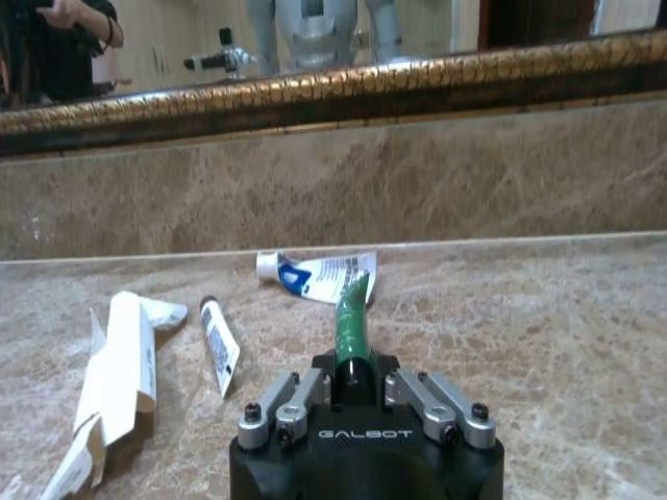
Looking through the camera, the blue-printed packet seen at (318, 274) is about 15.8 in away.
The small white tube seen at (218, 343) sits 11.6 in from the camera.
By my estimate, the spot at (573, 344) is 11.0 in from the camera.
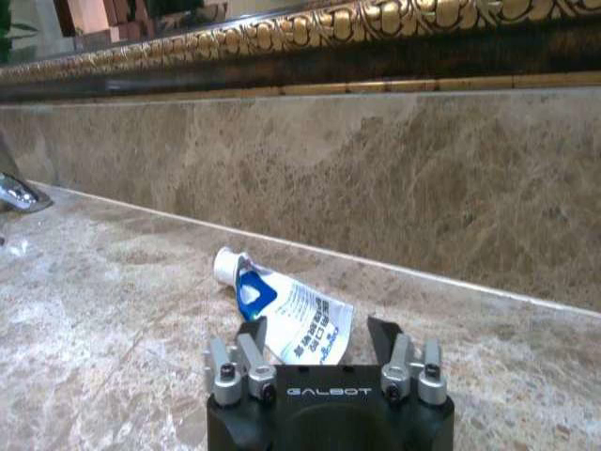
Looking through the camera, the counter seen at (113, 311) is about 11.5 in away.
The blue-printed white tube seen at (286, 315) sits 9.7 in from the camera.
By my estimate, the spot at (582, 303) is 9.0 in from the camera.
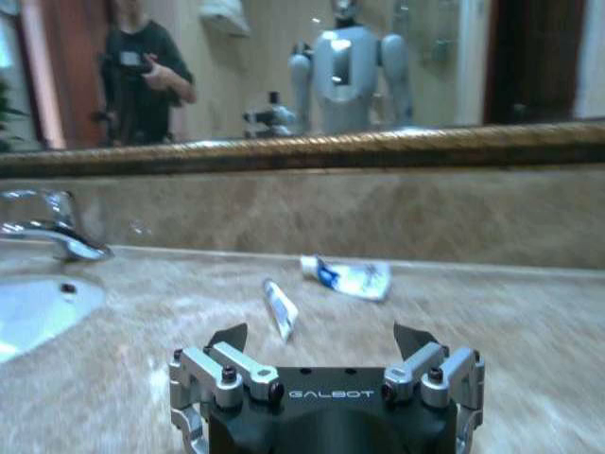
Looking through the camera, the spot at (545, 333) is about 13.1 in away.
The packet seen at (347, 277) sits 17.5 in from the camera.
By my estimate, the tube seen at (280, 307) is 14.8 in from the camera.
